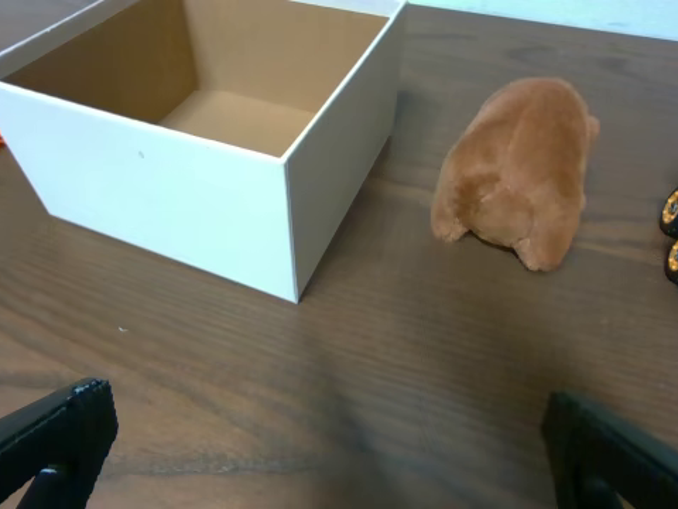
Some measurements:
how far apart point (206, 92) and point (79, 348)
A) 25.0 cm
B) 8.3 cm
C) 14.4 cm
A)
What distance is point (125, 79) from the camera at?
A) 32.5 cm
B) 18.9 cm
A)
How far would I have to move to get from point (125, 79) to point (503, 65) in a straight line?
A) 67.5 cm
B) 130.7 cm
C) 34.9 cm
C)
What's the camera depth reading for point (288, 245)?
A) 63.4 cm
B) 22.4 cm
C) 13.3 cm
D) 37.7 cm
B)
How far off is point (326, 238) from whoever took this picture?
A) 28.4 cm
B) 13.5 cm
A)
